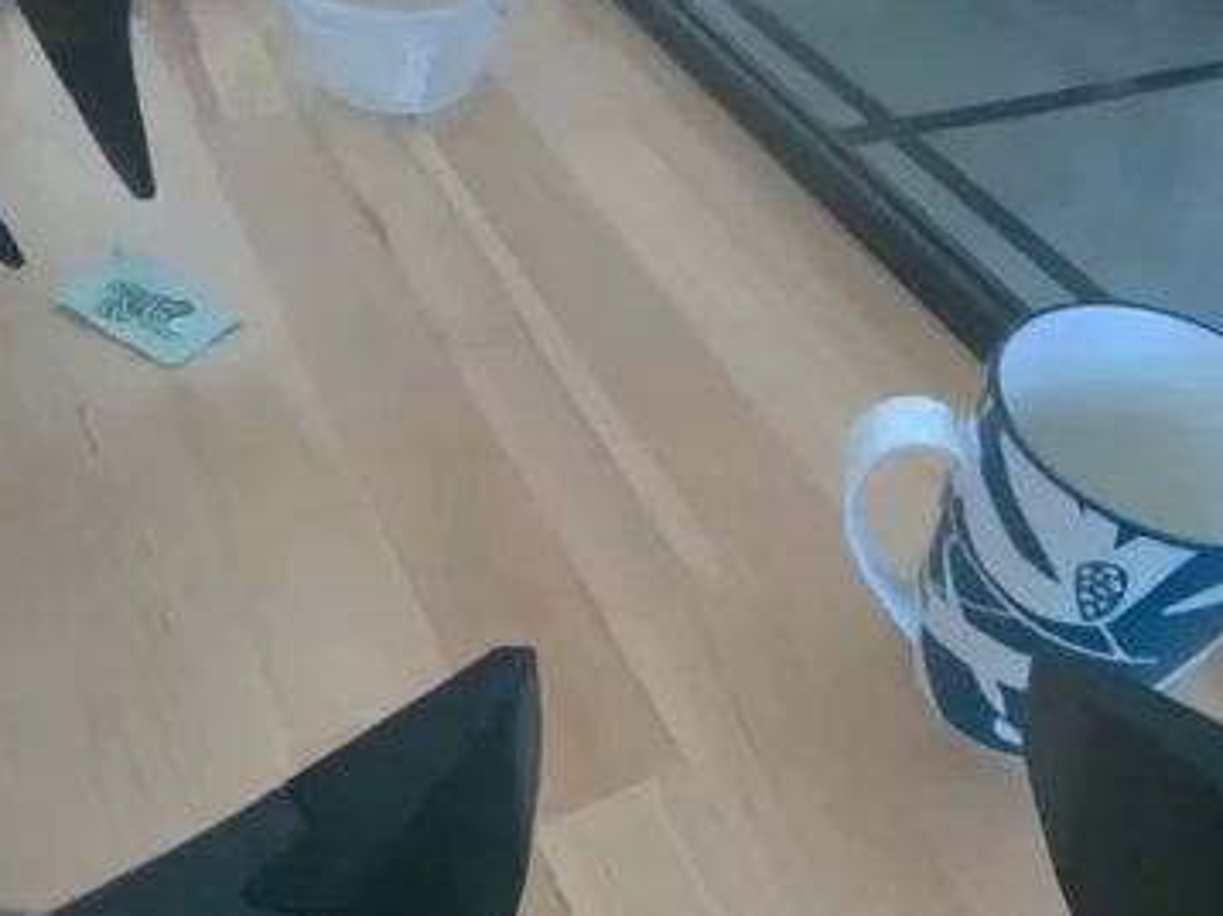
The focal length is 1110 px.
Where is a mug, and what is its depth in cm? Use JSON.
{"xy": [1108, 528], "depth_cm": 24.1}
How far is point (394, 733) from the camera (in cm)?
8.6
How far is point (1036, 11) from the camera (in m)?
3.15
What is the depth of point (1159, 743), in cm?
8.3
